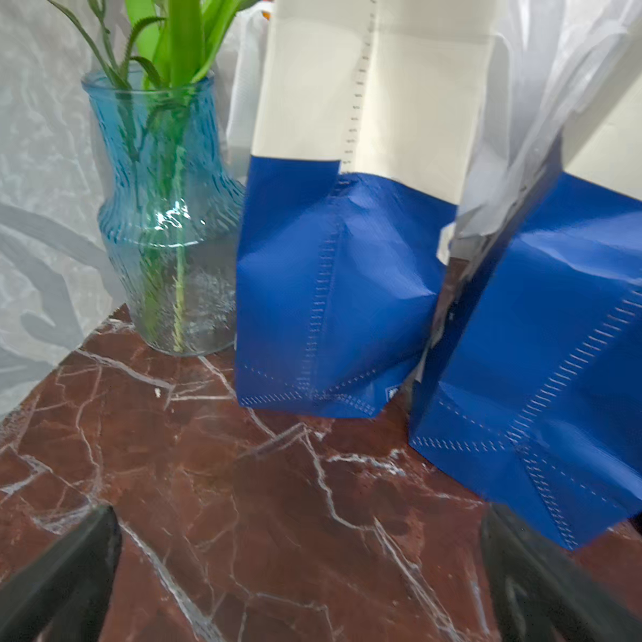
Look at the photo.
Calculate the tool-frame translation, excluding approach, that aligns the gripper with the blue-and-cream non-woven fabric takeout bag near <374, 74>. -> right by 0.030 metres, up by 0.105 metres
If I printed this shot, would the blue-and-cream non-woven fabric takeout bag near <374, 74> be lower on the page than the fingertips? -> no
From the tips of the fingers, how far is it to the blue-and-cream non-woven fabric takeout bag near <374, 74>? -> 0.155 metres
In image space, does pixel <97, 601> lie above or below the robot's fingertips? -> below
